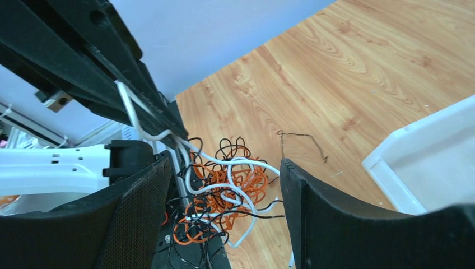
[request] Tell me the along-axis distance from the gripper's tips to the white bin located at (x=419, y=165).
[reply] In the pointing direction, the distance still to close between the jaws and the white bin located at (x=419, y=165) is 105mm.
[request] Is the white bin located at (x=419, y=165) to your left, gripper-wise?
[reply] No.
